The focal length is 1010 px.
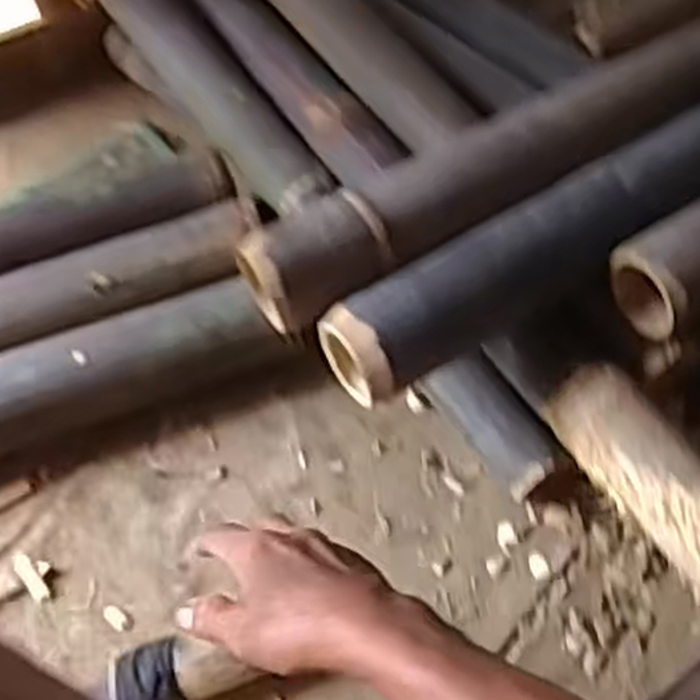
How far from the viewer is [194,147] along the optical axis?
1024 mm

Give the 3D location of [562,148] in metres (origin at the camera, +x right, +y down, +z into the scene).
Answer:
(0.155, -0.146, 0.716)

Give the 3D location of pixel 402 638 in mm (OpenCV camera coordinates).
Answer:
(28, 142, 507)

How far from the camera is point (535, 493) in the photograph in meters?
0.784

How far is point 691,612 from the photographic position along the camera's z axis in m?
0.729

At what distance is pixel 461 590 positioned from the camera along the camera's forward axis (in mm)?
759

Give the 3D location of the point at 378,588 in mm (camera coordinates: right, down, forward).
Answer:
(17, 126, 544)

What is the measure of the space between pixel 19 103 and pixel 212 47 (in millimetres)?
246

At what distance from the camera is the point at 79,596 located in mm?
796

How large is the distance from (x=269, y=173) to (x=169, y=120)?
0.208 m

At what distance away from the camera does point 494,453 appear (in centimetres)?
77.3

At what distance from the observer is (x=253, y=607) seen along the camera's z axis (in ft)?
1.851

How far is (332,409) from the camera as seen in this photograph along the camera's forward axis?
853 millimetres

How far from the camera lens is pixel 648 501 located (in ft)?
2.133

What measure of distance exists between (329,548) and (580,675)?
0.242 m

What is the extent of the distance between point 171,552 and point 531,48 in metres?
0.545
